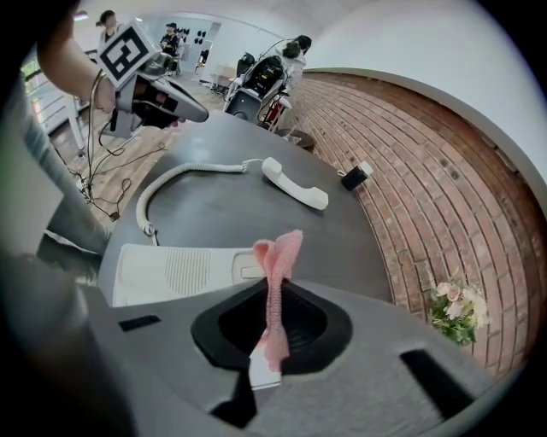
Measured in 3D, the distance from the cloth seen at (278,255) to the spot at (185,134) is 39 centimeters.
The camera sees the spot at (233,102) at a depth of 111 centimeters.
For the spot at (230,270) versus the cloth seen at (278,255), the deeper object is the spot at (230,270).
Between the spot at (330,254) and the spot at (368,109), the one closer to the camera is the spot at (330,254).
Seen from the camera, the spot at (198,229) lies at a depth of 18 centimeters.
